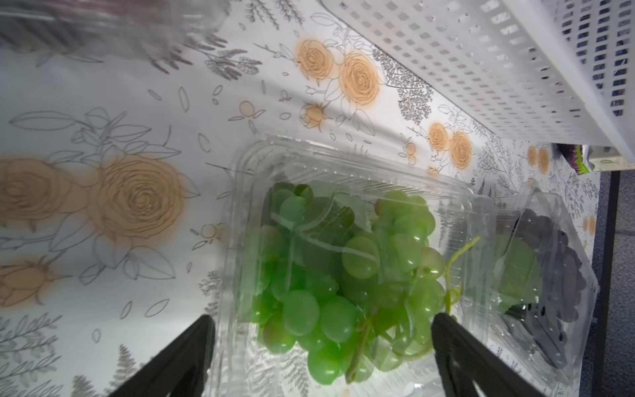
1. Check: the surface at [196, 342] nearer than 3.4 cm to camera?
(1) Yes
(2) No
2
2. In this image, which is closer: the surface at [547, 282] or the surface at [76, 79]?
(1) the surface at [76, 79]
(2) the surface at [547, 282]
1
3. What depth would a depth sensor at the camera report for the surface at [87, 329]?
(1) 5 cm
(2) 11 cm
(3) 8 cm
2
4. Need the closer of the surface at [67, 230] and the surface at [499, 59] to the camera.
(1) the surface at [499, 59]
(2) the surface at [67, 230]
2
5. Find out if the surface at [60, 329] is farther than 5 cm from the camera
(1) No
(2) Yes
2
6. dist the surface at [499, 59] to the surface at [60, 329]?
(1) 15 cm
(2) 8 cm
(3) 28 cm
3
